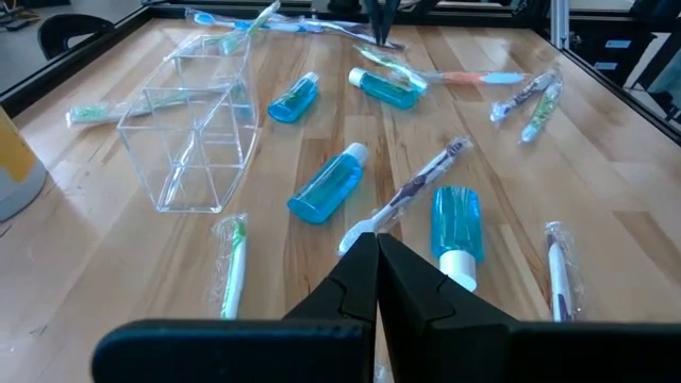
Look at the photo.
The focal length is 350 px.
Q: Which way is the toothbrushes at (x=232, y=267) from the hand, and how far along each of the hand's axes? Give it in cm. No need to be exact. Positive means right and down and forward.
A: (-9, 7, 11)
Q: What lateral correction lines the TCP up with the toothbrushing station at (x=197, y=132)? Give it in cm. No need to be exact. Positive means right.
A: -17
Q: How far ahead of your fingertips is the toothbrushing station at (x=197, y=132), counting only the way the gripper faces? Give it in cm. No need to be exact.
A: 27
